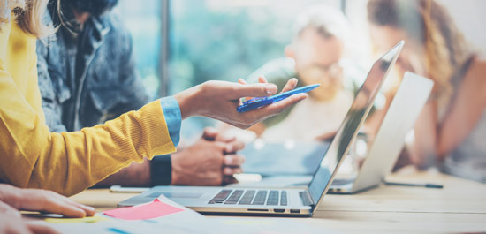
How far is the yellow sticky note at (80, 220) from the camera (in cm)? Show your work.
Endpoints: (45, 221), (107, 218)
Physical size ≈ 8.4 cm
Size in the image = √((107 − 45)² + (221 − 218)²) = 62 px
Focal length ≈ 370 px
Distance = focal length × physical size / size in the image = 370 × 8.4 / 62 = 50.1 cm
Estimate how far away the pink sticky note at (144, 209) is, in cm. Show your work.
Endpoints: (103, 213), (184, 209)
Physical size ≈ 12.3 cm
Size in the image = √((184 − 103)² + (213 − 209)²) = 81 px
Distance = focal length × physical size / size in the image = 370 × 12.3 / 81 = 56.2 cm
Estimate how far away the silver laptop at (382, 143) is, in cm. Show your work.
Endpoints: (419, 75), (350, 194)
Physical size ≈ 33.7 cm
Size in the image = √((419 − 350)² + (194 − 75)²) = 138 px
Distance = focal length × physical size / size in the image = 370 × 33.7 / 138 = 90.4 cm
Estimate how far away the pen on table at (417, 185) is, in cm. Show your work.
Endpoints: (383, 182), (443, 186)
Physical size ≈ 16.7 cm
Size in the image = √((443 − 383)² + (186 − 182)²) = 60 px
Distance = focal length × physical size / size in the image = 370 × 16.7 / 60 = 103.0 cm
